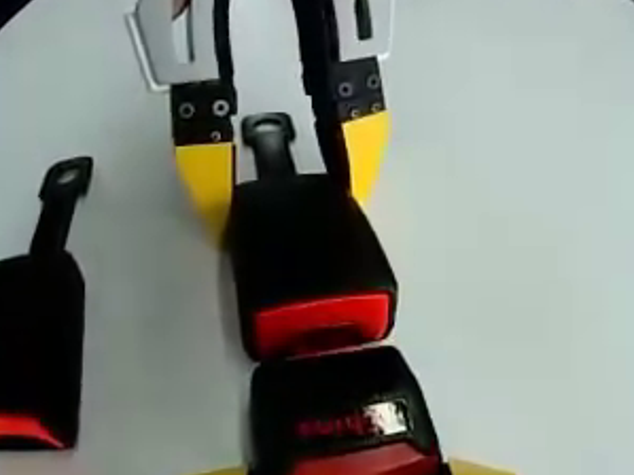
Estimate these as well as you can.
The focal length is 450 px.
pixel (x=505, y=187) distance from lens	208 millimeters.
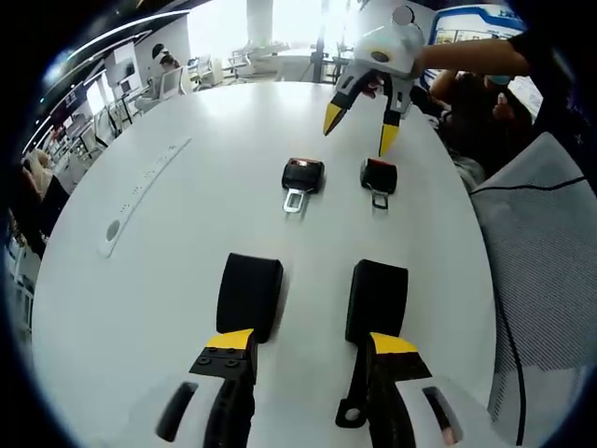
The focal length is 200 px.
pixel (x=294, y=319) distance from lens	166 millimeters.
